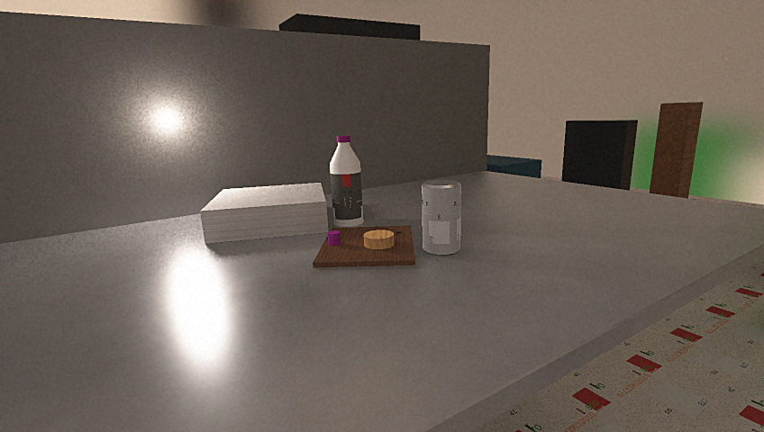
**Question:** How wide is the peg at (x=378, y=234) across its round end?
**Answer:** 5.5cm.

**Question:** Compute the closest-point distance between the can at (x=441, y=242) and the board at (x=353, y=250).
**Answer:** 1.6cm.

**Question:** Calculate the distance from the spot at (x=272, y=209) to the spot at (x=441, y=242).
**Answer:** 35.4cm.

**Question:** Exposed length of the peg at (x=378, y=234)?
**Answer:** 1.9cm.

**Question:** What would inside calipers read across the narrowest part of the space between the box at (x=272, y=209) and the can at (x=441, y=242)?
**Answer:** 22.3cm.

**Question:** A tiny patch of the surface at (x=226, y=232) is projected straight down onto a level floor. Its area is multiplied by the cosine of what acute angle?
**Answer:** 90°.

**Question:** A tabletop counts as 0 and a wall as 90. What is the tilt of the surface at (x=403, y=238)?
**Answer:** 3°.

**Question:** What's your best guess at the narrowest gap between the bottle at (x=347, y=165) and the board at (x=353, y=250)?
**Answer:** 3.7cm.

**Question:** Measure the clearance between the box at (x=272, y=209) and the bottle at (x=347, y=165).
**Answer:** 1.6cm.

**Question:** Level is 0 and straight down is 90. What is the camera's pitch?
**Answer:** 15°.

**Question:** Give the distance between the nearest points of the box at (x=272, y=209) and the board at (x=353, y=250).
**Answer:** 0.6cm.

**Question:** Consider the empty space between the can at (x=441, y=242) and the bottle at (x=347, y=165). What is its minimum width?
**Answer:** 21.2cm.

